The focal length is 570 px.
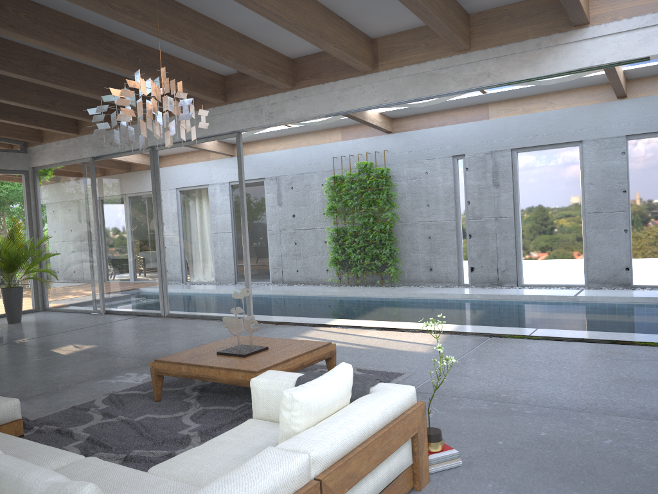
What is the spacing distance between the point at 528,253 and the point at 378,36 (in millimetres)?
5279

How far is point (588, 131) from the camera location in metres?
9.49

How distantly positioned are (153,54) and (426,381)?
5.08 meters

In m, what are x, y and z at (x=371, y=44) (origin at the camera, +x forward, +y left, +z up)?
(6.73, -0.50, 2.39)

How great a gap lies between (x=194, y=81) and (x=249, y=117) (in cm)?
86

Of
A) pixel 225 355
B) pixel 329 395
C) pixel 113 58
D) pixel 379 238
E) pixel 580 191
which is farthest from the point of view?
pixel 379 238

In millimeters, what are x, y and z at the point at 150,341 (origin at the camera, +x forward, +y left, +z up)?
(7173, 2253, -1193)

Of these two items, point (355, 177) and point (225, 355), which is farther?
point (355, 177)

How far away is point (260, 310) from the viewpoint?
977 cm

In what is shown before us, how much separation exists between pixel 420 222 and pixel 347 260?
177cm

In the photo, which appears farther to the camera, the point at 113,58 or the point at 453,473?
the point at 113,58

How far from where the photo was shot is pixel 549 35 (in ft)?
18.8

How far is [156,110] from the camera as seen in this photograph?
3.73 meters

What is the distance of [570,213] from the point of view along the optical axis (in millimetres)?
9791

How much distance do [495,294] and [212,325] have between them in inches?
184

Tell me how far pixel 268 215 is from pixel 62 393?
8.49 meters

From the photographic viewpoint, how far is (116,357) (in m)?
6.34

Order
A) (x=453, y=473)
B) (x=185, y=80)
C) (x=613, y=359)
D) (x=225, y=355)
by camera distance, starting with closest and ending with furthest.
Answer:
(x=453, y=473)
(x=225, y=355)
(x=613, y=359)
(x=185, y=80)

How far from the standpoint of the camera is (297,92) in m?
7.40

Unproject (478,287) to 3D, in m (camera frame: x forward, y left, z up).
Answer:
(10.56, -2.77, -0.76)

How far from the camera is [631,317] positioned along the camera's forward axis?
23.8 feet

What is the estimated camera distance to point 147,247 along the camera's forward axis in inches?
369

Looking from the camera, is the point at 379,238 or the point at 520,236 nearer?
the point at 520,236
